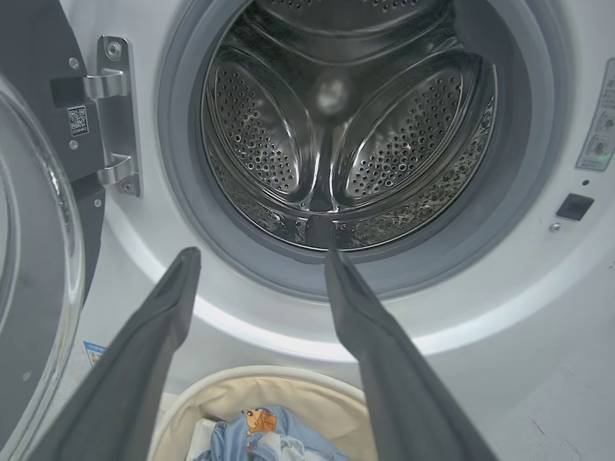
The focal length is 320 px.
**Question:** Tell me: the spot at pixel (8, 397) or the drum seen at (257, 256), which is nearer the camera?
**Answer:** spot at pixel (8, 397)

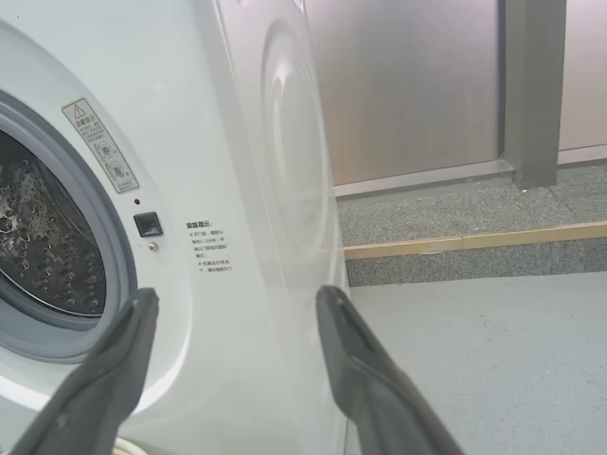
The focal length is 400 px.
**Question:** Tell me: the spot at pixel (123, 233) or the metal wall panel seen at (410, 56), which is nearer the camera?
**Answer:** spot at pixel (123, 233)

